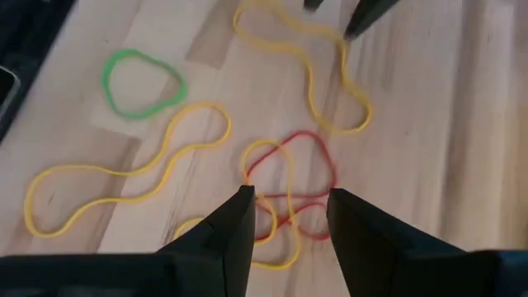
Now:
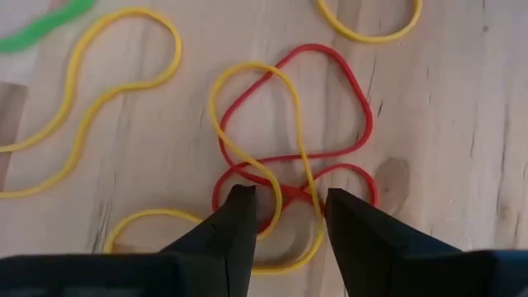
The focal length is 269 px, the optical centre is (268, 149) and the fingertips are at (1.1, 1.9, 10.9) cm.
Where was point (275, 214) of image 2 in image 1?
[271, 231]
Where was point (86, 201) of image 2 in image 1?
[165, 209]
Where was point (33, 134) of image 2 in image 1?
[141, 167]
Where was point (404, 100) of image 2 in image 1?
[357, 169]
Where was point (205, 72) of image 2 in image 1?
[242, 142]
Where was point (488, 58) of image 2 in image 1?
[408, 150]
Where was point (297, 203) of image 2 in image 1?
[285, 225]
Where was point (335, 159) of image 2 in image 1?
[314, 199]
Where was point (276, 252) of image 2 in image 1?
[270, 256]
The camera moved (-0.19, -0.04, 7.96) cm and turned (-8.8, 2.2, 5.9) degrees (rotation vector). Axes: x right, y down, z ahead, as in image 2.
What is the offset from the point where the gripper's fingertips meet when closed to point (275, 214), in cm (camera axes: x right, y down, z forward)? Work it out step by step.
Match in image 1: (271, 231)
Lens distortion: small
Corrected for the turn = (271, 231) rotated by (8.8, -2.2, -5.9) degrees = (267, 187)
Parallax in y = 187 - 214 = -27 px
Pixels from centre = 187 - 149 = 38 px
Depth = (focal length * move down - pixels from centre * move ahead) / parallax = (269 * (-0.04) - 38 * 7.96) / (-27) = (-10.76 - 302.48) / (-27) = -313.24 / (-27) = 11.6 cm
Right of the camera = (x - centre x) * depth / focal length = (275 - 268) * 11.6 / 269 = 0.3 cm
Down from the camera = (y - centre y) * depth / focal length = (214 - 149) * 11.6 / 269 = 2.8 cm
From the fingertips = (right, down, depth) - fingertips = (0.3, 2.8, 11.6) - (1.1, 1.9, 10.9) = (-0.8, 0.9, 0.7) cm
Between the fingers? maybe
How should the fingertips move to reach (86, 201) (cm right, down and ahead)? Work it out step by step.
Match in image 1: (165, 209)
Lens distortion: small
Corrected for the turn = (165, 209) rotated by (8.8, -2.2, -5.9) degrees = (160, 178)
Parallax in x = 160 - 86 = 74 px
Pixels from centre = 160 - 268 = -108 px
Depth = (focal length * move right - pixels from centre * move ahead) / parallax = (269 * (-0.19) - (-108) * 7.96) / 74 = (-51.11 - (-859.68)) / 74 = 808.57 / 74 = 10.9 cm
Right of the camera = (x - centre x) * depth / focal length = (86 - 268) * 10.9 / 269 = -7.4 cm
Down from the camera = (y - centre y) * depth / focal length = (201 - 149) * 10.9 / 269 = 2.1 cm
From the fingertips = (right, down, depth) - fingertips = (-7.4, 2.1, 10.9) - (1.1, 1.9, 10.9) = (-8.5, 0.2, 0.0) cm
Between the fingers? no
